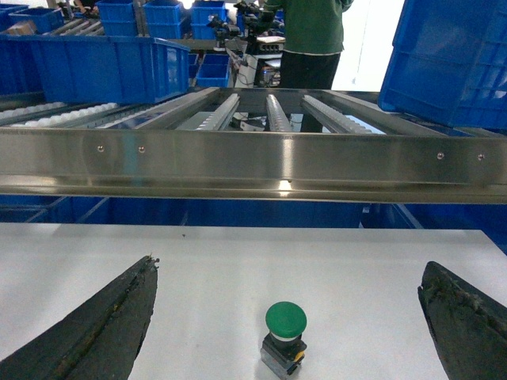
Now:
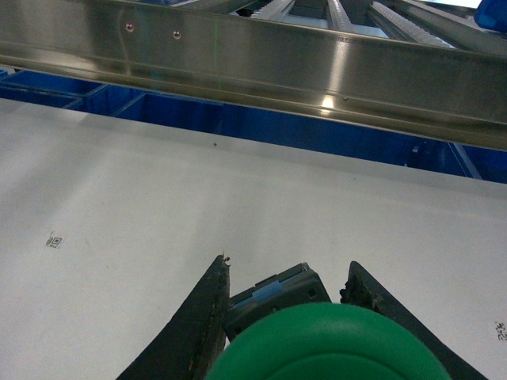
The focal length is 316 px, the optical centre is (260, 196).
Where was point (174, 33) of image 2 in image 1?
[139, 148]
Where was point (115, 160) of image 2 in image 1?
[89, 264]
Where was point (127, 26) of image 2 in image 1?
[98, 148]
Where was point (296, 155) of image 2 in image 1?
[258, 234]
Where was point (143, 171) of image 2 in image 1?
[118, 270]
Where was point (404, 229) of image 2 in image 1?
[362, 283]
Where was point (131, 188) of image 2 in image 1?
hidden
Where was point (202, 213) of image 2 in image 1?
[178, 300]
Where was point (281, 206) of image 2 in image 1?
[251, 281]
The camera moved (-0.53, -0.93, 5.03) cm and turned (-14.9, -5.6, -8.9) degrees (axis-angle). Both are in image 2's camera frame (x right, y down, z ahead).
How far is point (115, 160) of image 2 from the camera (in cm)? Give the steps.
Match in image 1: (89, 264)
Lens distortion: small
With the camera's turn undone = (89, 264) rotated by (14.9, 5.6, 8.9) degrees = (127, 157)
Disparity in x = 127 - 115 = 12 px
Pixels from centre = 127 - 260 = -133 px
Depth = (focal length × move right - pixels from centre × move ahead) / disparity = (316 × (-0.53) - (-133) × 5.03) / 12 = (-167.48 - (-668.99)) / 12 = 501.51 / 12 = 41.8 cm
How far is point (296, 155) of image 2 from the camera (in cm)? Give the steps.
Match in image 1: (258, 234)
Lens distortion: small
With the camera's turn undone = (258, 234) rotated by (14.9, 5.6, 8.9) degrees = (290, 153)
Disparity in x = 290 - 296 = -6 px, too small to triangulate
Depth ≈ 46.0 cm
